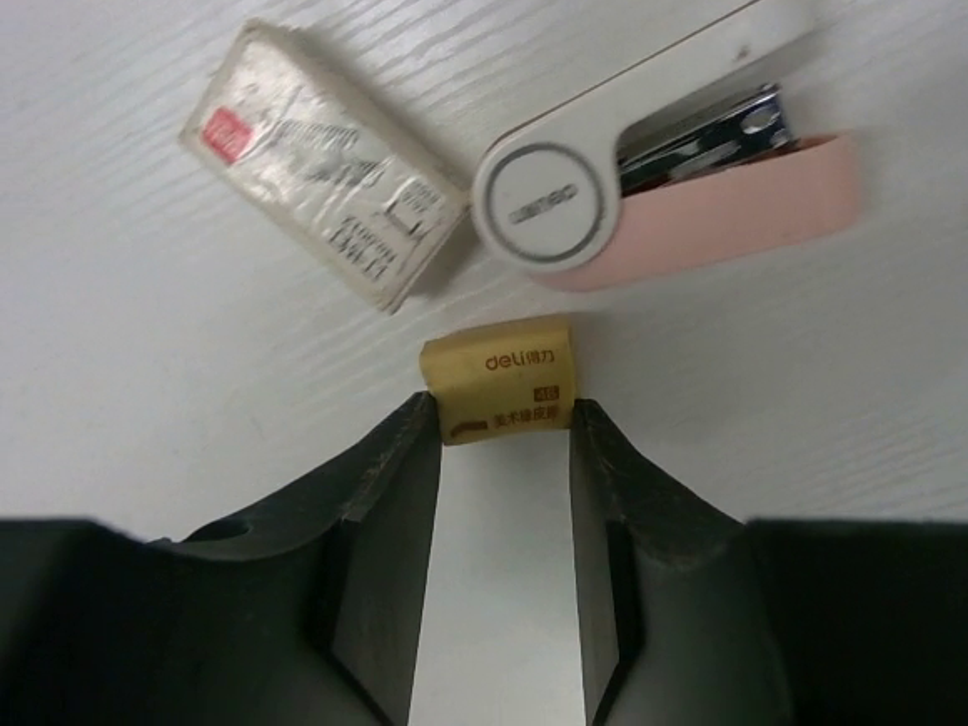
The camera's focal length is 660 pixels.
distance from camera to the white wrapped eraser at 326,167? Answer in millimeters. Approximately 127 mm.
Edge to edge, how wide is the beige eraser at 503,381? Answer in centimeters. Approximately 3.2 cm.
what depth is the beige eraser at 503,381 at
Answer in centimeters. Approximately 14.0 cm.
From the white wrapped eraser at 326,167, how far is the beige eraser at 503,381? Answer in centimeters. Approximately 5.6 cm.
